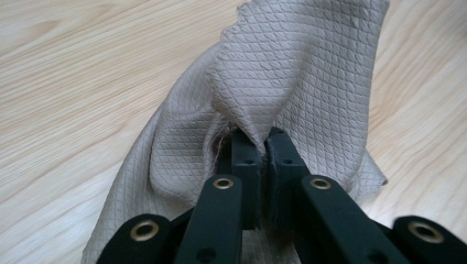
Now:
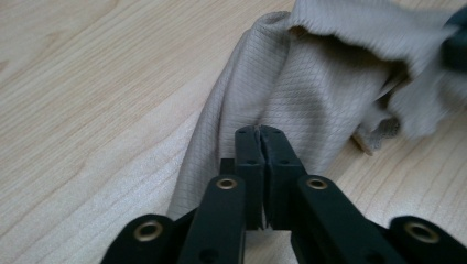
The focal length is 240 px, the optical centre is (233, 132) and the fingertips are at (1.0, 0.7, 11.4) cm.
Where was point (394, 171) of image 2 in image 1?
[421, 174]
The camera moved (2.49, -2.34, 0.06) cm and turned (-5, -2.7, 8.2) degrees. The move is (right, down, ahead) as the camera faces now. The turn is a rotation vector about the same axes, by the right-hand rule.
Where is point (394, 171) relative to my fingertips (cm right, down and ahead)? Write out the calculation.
In image 1: (421, 174)
Lens distortion: small
Corrected for the turn = (421, 174) rotated by (5, 2.7, -8.2) degrees = (441, 125)
Shift in x = 441 − 394 = 47 px
Pixels from centre = 441 − 233 = 208 px
Depth = (focal length × move right − pixels from centre × move ahead) / shift = (240 × 2.49 − 208 × 0.06) / 47 = (597.6 − 12.48) / 47 = 585.12 / 47 = 12.4 cm
Right of the camera = (x − centre x) × depth / focal length = (394 − 233) × 12.4 / 240 = 8.3 cm
Down from the camera = (y − centre y) × depth / focal length = (171 − 132) × 12.4 / 240 = 2.0 cm
From the fingertips = (right, down, depth) − fingertips = (8.3, 2.0, 12.4) − (1.0, 0.7, 11.4) = (7.3, 1.3, 1.0) cm
Between the fingers? no
